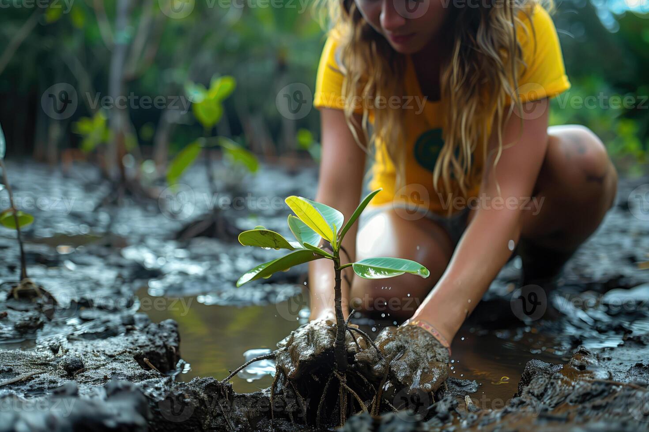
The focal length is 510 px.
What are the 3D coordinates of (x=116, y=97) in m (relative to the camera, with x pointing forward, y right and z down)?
(4.26, -1.74, -1.00)

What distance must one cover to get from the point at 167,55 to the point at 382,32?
14.7 metres

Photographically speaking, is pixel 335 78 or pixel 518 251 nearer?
pixel 335 78

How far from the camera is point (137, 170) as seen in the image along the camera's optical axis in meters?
4.74

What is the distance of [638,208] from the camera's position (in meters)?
4.61

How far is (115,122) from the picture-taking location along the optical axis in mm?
4430

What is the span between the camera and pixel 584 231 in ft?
5.26

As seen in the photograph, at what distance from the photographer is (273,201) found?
17.0ft

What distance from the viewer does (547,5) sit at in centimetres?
148

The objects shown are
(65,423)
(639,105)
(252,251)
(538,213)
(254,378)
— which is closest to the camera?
(65,423)

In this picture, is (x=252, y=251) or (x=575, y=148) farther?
(x=252, y=251)

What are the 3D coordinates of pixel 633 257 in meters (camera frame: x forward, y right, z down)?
(2.37, 1.44, 0.19)

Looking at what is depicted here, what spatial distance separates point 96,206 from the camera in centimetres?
366

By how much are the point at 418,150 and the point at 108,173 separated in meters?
4.01

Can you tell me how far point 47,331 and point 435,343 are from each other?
0.94 metres

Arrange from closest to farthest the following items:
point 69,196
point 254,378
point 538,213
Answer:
1. point 254,378
2. point 538,213
3. point 69,196

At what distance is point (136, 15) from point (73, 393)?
35.7 ft

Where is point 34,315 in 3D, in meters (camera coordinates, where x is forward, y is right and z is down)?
(1.29, -0.74, 0.25)

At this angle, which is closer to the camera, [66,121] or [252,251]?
[252,251]

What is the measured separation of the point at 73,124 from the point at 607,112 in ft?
45.7

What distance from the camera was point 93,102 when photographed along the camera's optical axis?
18.1ft

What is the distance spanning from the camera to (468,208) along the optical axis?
1686 millimetres

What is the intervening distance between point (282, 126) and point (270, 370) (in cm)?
1687
